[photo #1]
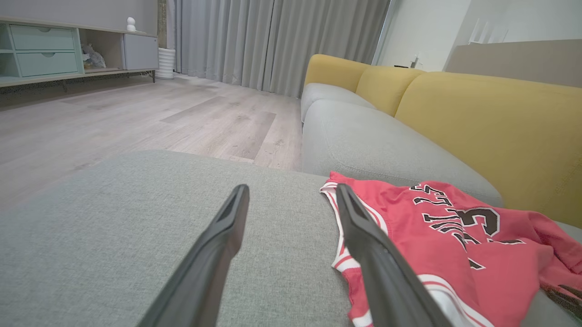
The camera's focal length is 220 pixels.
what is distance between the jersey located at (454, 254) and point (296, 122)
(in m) 2.06 m
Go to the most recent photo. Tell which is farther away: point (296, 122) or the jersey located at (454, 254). point (296, 122)
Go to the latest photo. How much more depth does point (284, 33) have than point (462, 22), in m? 1.66 m
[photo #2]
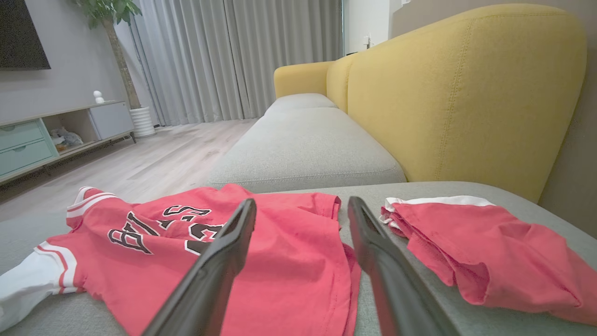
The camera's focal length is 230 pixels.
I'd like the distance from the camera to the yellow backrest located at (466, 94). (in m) 0.45 m
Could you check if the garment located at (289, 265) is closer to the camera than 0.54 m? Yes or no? yes
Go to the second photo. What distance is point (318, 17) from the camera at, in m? 3.01 m
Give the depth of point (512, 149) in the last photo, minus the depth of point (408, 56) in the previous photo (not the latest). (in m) -1.66 m
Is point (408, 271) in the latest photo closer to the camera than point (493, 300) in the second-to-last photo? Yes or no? yes
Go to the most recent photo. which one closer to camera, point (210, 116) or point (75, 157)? point (75, 157)
